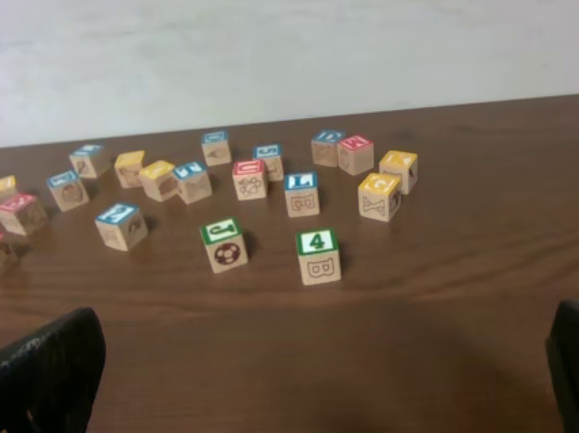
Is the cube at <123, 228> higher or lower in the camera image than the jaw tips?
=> Higher
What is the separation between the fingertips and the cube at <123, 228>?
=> Around 34.3 cm
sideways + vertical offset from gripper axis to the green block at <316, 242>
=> 0.4 cm to the left, then 10.5 cm down
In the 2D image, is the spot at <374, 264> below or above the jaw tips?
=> Above
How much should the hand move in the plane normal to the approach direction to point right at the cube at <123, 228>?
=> 17.6 cm to the left, then 12.5 cm down
